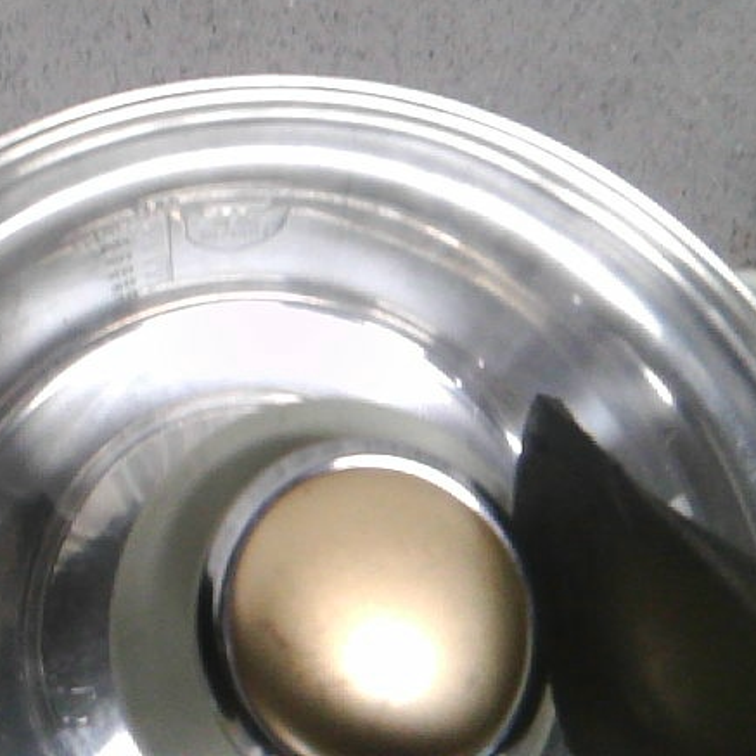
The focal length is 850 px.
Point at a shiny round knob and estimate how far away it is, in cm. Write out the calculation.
Position in the image: (378, 601)
Opposite edges: (224, 611), (528, 611)
Span in pixels = 528 - 224 = 304 px
Actual span ≈ 3.3 cm
Depth = focal length · actual span / span in pixels = 850 · 3.3 / 304 = 9.2 cm
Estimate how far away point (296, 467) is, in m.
0.100
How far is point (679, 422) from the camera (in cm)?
19.5
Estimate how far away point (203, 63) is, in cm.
37.0
